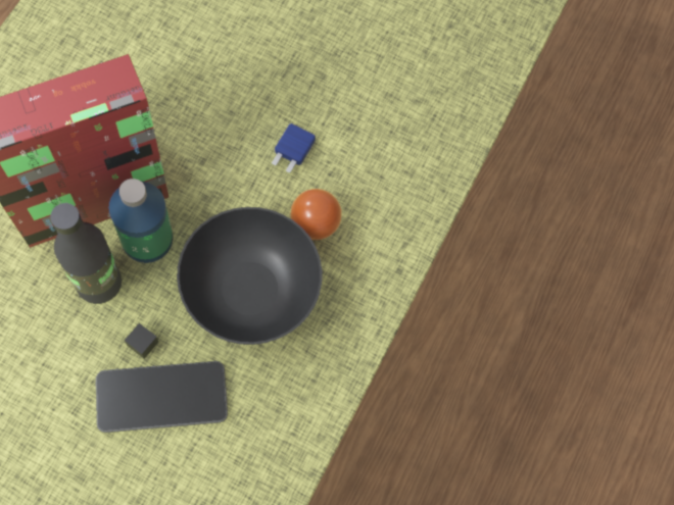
delta depth the plug at pixel x=293, y=146 vs the surface at x=93, y=118?
Options: 7.4 inches | 11.2 inches
11.2 inches

If I'm looking through this camera, how far away is the ball at pixel x=317, y=213?
Options: 47.5 inches | 23.4 inches
47.5 inches

Looking at this photo, what's the depth of the bottle at pixel x=141, y=220?
Options: 44.1 inches | 9.8 inches | 4.6 inches | 20.8 inches
44.1 inches

The cube at pixel x=141, y=341 is it farther from camera than the surface at x=513, y=15?
Options: Yes | No
No

Which of the surface at x=76, y=82 or the surface at x=247, y=329 is the shorter distance from the camera?
Options: the surface at x=247, y=329 | the surface at x=76, y=82
the surface at x=76, y=82

Could you work out the distance between the surface at x=93, y=118 and the bottle at pixel x=141, y=220?
Options: 6.3 inches | 8.9 inches | 12.6 inches | 17.8 inches
6.3 inches

Guess how far the surface at x=219, y=216 is from the lens.
Options: 47.1 inches | 23.7 inches | 186.7 inches | 93.8 inches
47.1 inches

